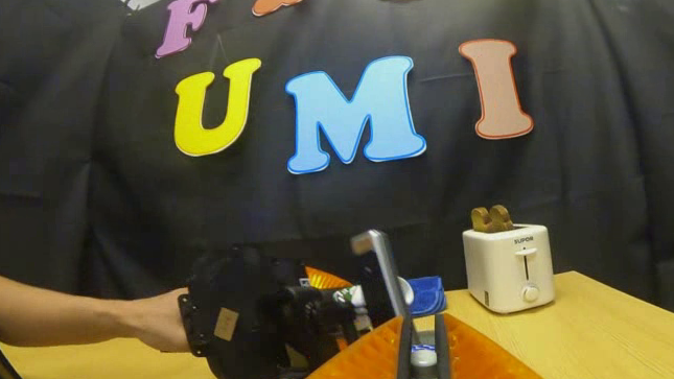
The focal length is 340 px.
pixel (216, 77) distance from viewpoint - 93.4 cm.
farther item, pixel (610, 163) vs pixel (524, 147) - Pixel (524, 147).
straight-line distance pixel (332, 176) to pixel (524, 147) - 48.9 cm.
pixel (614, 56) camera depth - 55.7 cm.
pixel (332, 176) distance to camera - 82.3 cm.
